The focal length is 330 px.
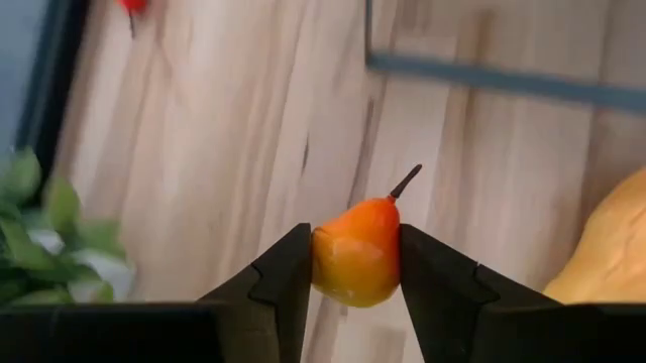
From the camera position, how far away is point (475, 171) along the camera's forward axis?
8.55 inches

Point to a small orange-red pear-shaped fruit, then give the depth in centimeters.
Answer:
(357, 258), 9.0 centimeters

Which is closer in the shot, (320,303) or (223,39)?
(320,303)

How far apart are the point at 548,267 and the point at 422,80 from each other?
14.8cm

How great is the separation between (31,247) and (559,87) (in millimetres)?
309

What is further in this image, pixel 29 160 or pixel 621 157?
pixel 621 157

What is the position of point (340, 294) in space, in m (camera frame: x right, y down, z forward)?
(0.004, 0.032, 0.094)

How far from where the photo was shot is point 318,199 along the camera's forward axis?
0.751 ft

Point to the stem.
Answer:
(406, 182)

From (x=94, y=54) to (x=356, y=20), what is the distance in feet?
0.689

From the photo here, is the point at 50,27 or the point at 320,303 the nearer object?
the point at 320,303

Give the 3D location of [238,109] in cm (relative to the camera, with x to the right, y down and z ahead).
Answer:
(-6.4, -5.6, 24.1)

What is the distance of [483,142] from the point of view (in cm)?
21.8

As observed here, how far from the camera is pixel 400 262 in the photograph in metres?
0.101

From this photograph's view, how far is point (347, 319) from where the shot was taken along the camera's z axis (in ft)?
0.723

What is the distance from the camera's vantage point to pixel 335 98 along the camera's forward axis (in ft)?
0.765

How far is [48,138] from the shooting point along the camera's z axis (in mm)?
257

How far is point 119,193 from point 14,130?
0.303 ft

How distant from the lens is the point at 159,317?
0.035m
